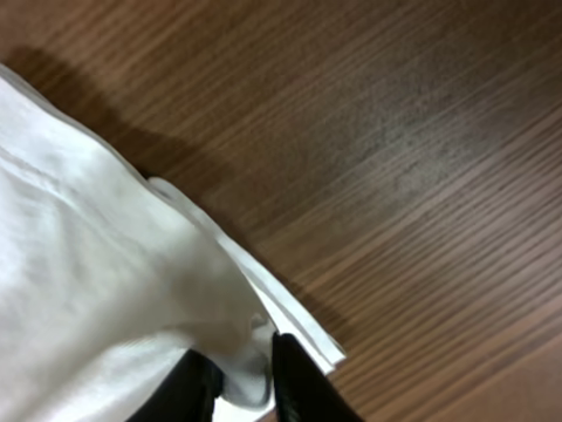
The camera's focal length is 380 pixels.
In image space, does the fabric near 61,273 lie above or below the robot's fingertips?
above

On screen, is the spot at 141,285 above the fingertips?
yes

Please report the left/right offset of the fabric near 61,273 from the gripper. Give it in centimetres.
7.6 cm left

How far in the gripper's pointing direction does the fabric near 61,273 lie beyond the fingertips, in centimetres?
5.7 cm

